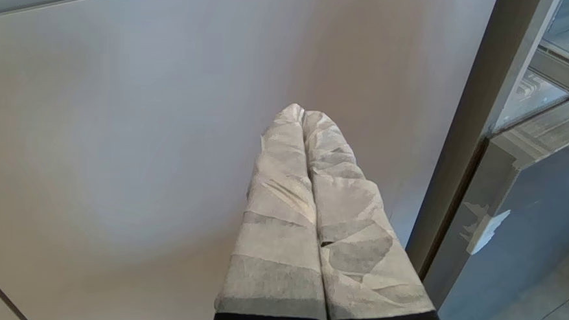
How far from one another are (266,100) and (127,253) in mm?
171

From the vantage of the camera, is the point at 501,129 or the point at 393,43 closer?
the point at 393,43

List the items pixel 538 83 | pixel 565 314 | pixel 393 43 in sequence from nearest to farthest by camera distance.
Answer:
pixel 393 43
pixel 538 83
pixel 565 314

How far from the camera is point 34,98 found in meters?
0.226

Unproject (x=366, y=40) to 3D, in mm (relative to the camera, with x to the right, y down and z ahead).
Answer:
(61, -90, 318)

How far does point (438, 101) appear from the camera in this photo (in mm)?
432

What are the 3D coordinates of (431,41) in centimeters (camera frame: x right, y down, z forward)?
(12.3, -10.0, 35.8)

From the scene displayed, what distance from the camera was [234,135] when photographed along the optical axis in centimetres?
31.4

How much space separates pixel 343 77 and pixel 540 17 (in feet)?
0.750

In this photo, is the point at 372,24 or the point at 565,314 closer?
the point at 372,24

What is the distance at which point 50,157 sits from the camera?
254 millimetres

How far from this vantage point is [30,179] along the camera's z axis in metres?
0.255

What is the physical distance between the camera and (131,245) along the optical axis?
34.1 centimetres

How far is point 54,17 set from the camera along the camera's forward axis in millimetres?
206

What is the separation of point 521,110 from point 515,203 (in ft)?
0.413

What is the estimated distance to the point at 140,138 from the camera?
0.904 ft

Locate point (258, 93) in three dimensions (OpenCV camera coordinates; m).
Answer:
(-0.019, -0.047, 0.299)

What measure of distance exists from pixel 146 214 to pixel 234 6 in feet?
0.567

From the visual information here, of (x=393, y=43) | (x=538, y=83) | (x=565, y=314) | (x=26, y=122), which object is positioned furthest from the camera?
(x=565, y=314)

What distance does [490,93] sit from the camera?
18.91 inches

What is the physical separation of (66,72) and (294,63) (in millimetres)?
148

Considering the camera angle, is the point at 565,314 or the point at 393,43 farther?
the point at 565,314

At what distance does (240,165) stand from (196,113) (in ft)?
0.230
